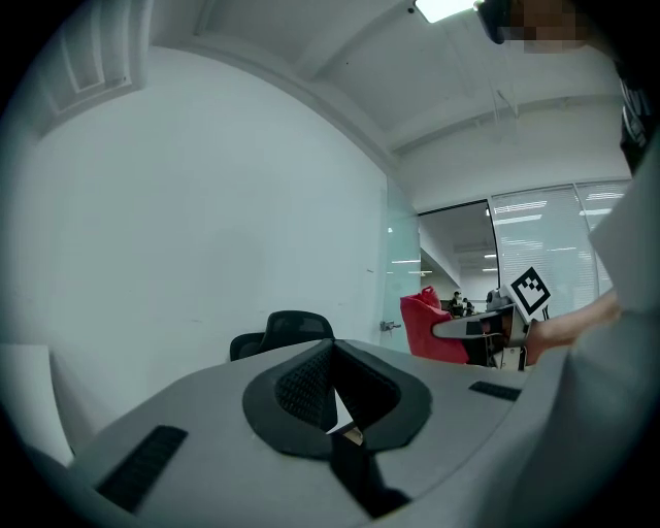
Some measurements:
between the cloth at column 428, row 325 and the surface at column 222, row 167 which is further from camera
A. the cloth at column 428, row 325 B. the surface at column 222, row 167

B. the surface at column 222, row 167

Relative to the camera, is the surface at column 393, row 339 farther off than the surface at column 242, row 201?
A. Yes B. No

A. Yes

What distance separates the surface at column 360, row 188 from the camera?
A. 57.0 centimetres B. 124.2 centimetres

B. 124.2 centimetres

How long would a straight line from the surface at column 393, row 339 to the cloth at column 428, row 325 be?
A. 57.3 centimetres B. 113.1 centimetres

B. 113.1 centimetres

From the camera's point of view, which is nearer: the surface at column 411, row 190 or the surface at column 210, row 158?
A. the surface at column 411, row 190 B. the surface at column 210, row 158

B. the surface at column 210, row 158

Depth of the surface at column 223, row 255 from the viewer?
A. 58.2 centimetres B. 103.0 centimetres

A. 58.2 centimetres

